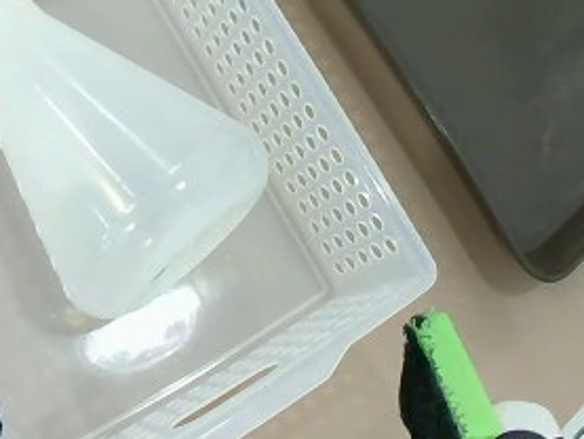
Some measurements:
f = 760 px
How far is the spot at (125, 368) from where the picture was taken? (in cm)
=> 35.1 centimetres
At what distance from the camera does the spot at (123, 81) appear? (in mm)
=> 312 millimetres
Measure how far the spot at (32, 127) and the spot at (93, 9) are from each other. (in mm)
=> 117 millimetres
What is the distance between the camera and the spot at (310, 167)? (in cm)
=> 37.0 centimetres
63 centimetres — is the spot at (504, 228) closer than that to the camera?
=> Yes
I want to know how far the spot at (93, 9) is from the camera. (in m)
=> 0.384 metres
